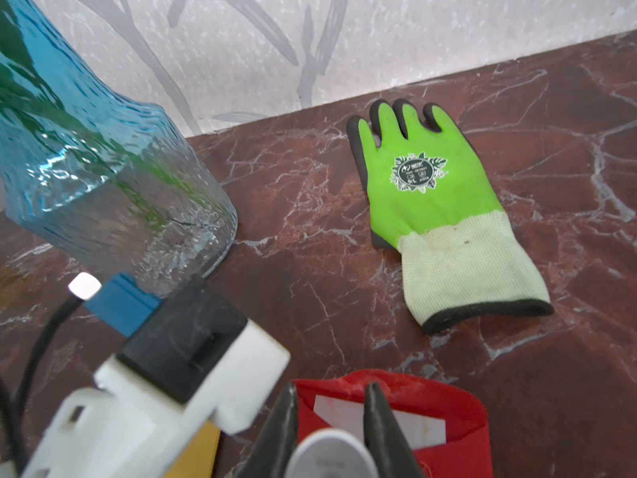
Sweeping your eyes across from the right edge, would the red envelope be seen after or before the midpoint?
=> Before.
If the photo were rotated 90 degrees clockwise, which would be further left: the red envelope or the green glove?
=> The red envelope.
